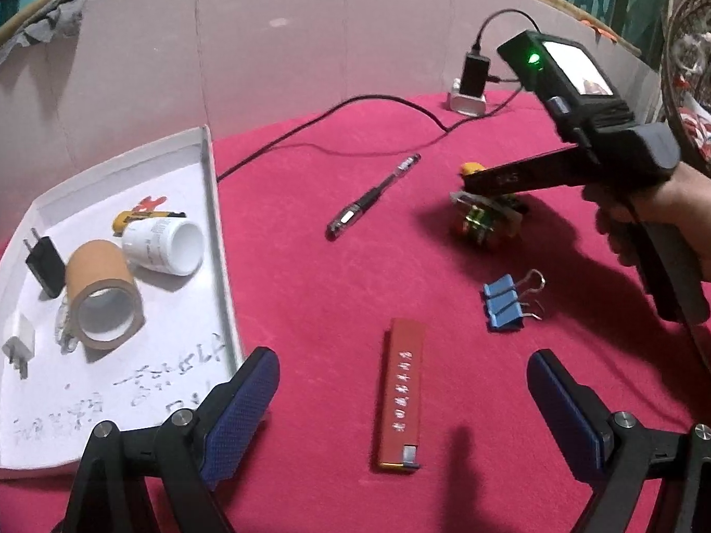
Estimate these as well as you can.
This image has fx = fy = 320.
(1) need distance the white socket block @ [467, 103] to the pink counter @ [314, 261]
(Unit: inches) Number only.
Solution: 14.5
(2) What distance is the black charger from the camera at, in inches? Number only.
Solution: 15.9
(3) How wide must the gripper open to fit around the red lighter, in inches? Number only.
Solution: 0.7
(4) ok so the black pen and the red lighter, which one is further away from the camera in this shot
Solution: black pen
